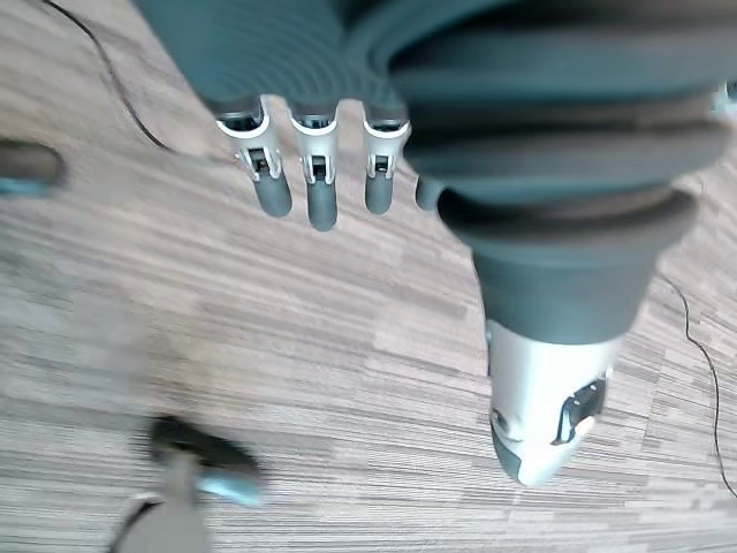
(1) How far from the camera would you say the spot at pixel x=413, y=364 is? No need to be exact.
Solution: Maybe 74 cm.
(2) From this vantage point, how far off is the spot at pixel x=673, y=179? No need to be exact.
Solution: Roughly 5 cm.
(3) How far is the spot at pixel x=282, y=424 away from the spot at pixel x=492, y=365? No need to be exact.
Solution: About 62 cm apart.
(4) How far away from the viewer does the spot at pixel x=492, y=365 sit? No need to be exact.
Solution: The depth is 10 cm.
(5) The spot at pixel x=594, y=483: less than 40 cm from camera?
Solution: no
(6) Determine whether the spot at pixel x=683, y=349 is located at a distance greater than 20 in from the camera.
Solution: yes
